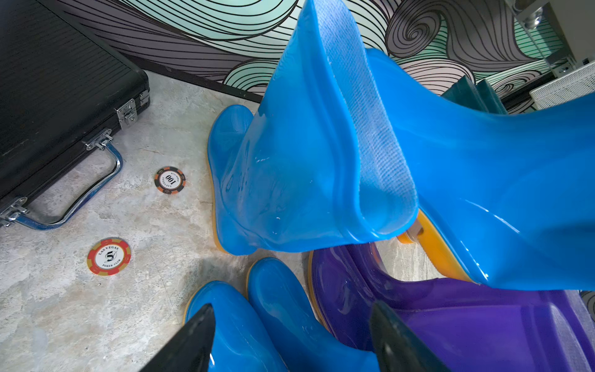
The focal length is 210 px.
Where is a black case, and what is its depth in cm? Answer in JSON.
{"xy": [57, 96], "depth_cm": 22.5}
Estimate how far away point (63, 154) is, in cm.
22.6
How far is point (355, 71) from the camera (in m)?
0.140
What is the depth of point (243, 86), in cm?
45.7
